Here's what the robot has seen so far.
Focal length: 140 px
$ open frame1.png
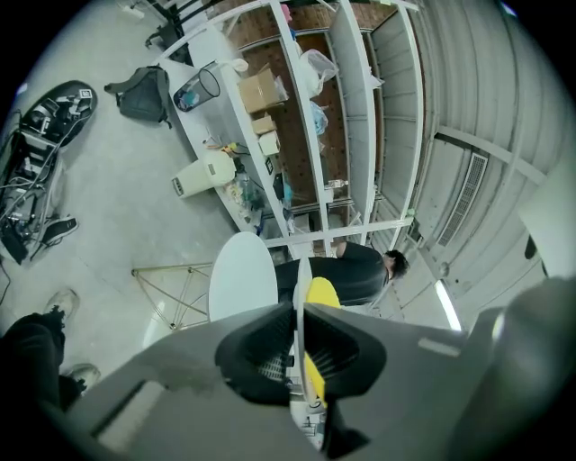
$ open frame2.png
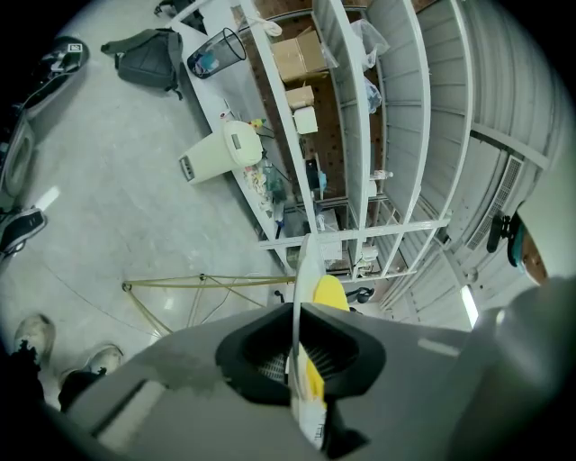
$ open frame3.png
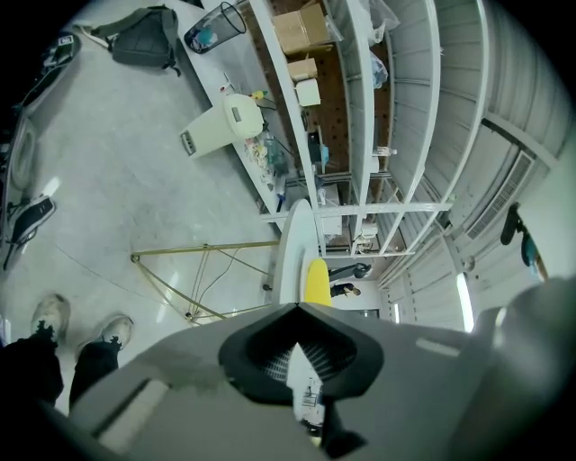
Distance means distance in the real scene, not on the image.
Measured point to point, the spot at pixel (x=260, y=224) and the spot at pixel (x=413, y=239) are 185.7 cm apart.
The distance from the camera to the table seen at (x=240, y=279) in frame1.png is 44.7 cm.
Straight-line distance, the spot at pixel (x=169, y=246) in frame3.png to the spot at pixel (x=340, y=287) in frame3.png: 360.1 cm.
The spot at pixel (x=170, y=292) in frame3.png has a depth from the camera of 48.1 cm.
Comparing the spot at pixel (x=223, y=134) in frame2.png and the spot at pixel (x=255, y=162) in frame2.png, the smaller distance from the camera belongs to the spot at pixel (x=223, y=134) in frame2.png.
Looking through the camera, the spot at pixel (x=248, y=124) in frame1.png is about 74.9 cm away.
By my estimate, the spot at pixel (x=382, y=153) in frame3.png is 76.0 cm from the camera.
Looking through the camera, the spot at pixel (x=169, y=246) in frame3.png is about 51.2 cm away.
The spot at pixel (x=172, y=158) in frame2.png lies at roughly 51.9 cm from the camera.
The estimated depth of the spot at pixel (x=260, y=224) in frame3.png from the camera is 132.4 cm.
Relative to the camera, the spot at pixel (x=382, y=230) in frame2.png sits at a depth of 105.7 cm.
